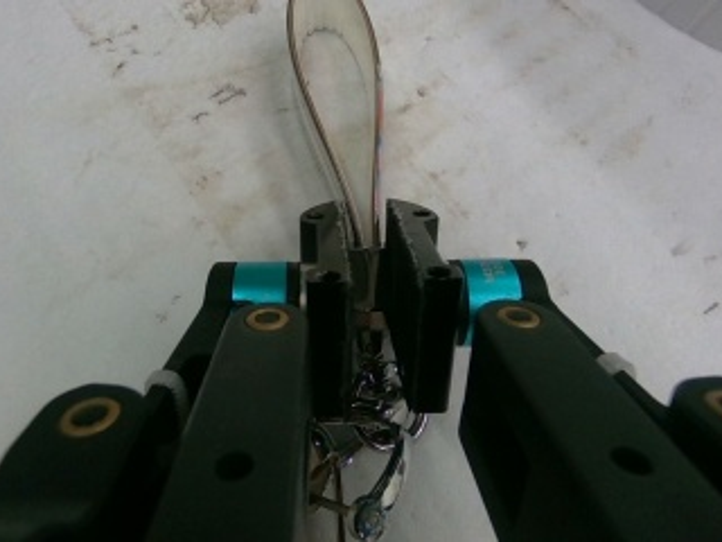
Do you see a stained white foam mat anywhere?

yes

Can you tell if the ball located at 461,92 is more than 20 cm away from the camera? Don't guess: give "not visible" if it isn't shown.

not visible

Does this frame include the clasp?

yes

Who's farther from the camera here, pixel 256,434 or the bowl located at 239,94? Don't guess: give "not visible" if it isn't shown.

not visible

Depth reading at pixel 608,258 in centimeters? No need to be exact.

roughly 12 cm

